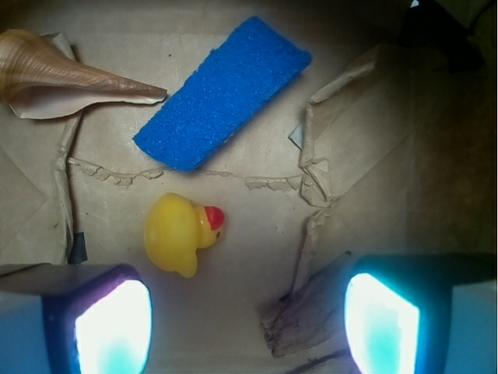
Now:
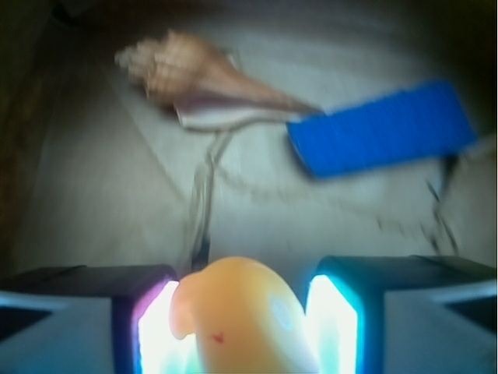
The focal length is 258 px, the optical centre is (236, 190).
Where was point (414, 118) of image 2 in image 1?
[246, 71]
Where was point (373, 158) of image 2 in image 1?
[210, 120]
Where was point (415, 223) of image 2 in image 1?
[282, 176]
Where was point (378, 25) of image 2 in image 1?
out of view
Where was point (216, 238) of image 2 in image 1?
[88, 229]
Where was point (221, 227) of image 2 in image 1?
[90, 217]
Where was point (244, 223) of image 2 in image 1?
[112, 208]
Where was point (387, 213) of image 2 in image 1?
[252, 171]
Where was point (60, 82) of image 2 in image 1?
out of view
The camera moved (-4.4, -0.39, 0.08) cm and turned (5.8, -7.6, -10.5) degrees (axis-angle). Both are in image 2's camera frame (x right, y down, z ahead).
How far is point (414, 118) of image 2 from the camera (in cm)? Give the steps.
In image 1: (246, 71)
Lens distortion: too large to triangulate
Estimated depth ≈ 9.2 cm
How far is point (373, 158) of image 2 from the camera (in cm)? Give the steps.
In image 1: (210, 120)
Lens distortion: small
With the camera's turn undone = (210, 120) rotated by (-5.8, 7.6, 10.5) degrees = (255, 147)
Parallax in x = 255 − 373 = -118 px
Pixels from centre = 255 − 236 = 19 px
Depth = (focal length × move right − pixels from centre × move ahead) ÷ parallax = (258 × (-4.4) − 19 × 0.08) ÷ (-118) = (-1135.2 − 1.52) ÷ (-118) = -1136.72 ÷ (-118) = 9.6 cm
